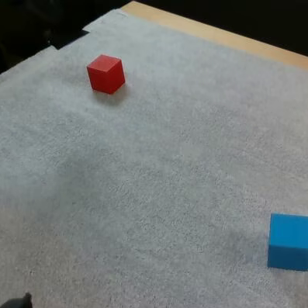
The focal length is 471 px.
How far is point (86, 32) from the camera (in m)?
0.868
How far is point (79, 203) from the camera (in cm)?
57.6
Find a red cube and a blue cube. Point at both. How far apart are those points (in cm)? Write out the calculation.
Red cube: at (105, 73), depth ~ 70.1 cm
Blue cube: at (289, 242), depth ~ 45.8 cm
Gap across the image ~ 30.2 cm
Depth gap = 70.1 - 45.8 = 24.3 cm
Straight-line distance = sqrt(gap across the image**2 + depth gap**2) = sqrt(30.2**2 + 24.3**2) = 38.8 cm
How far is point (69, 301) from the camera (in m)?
0.484
